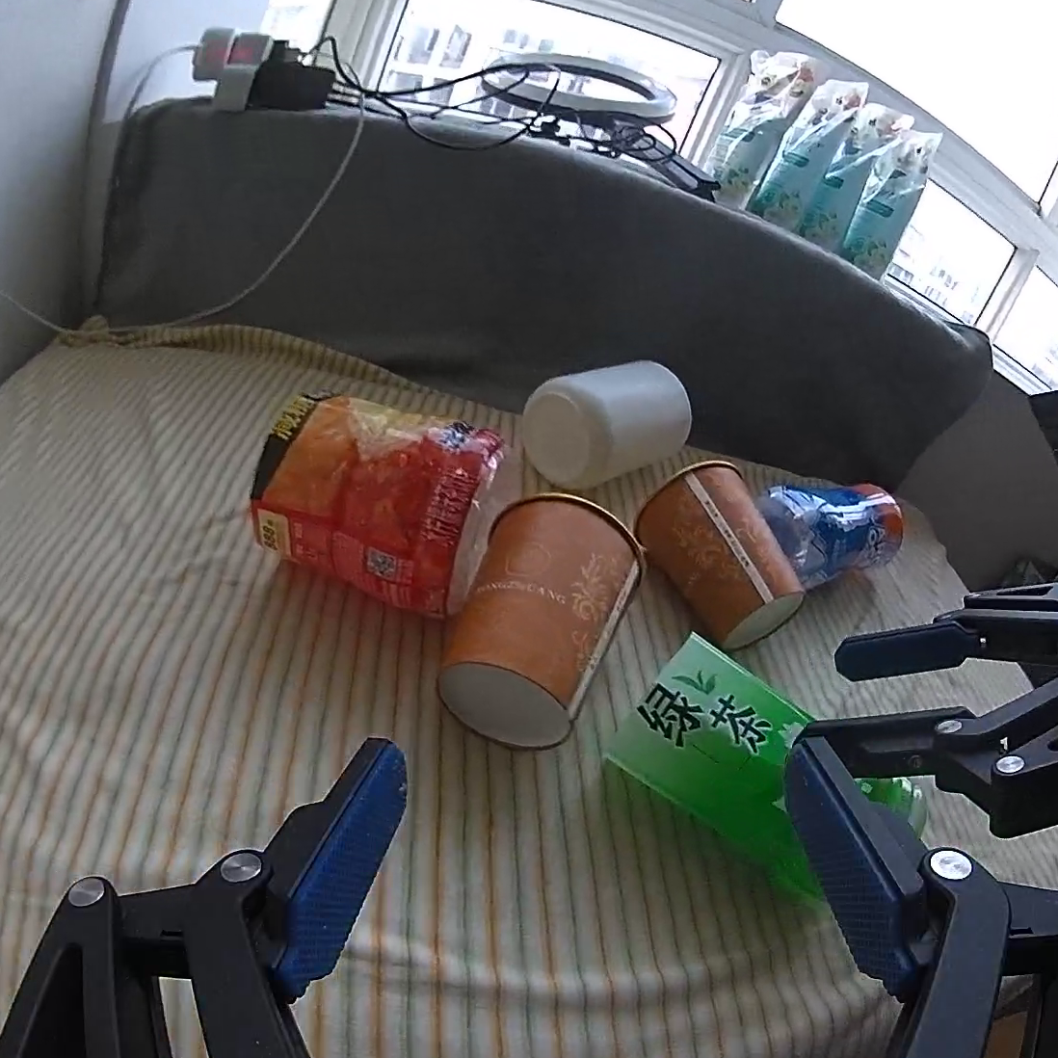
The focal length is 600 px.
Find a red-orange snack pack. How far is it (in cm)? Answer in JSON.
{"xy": [390, 501], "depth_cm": 20.7}
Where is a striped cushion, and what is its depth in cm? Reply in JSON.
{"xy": [186, 671], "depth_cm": 19.2}
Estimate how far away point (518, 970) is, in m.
0.16
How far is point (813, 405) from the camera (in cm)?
50.7
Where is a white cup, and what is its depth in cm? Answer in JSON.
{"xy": [594, 427], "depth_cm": 32.6}
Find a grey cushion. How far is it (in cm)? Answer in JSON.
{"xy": [481, 275], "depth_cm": 39.7}
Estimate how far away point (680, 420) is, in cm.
37.5
